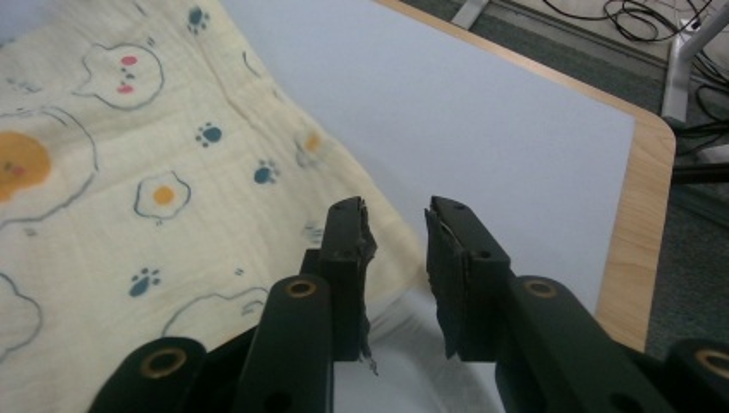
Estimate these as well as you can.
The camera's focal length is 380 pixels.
depth to point (303, 283): 73 millimeters.
foreground pick, point (508, 104) vs point (425, 315): Point (425, 315).
distance from point (508, 104) to point (317, 226): 162 millimeters.
est. distance point (303, 283) to point (425, 315): 128 millimeters.
further back: point (215, 391) or point (483, 176): Point (483, 176).
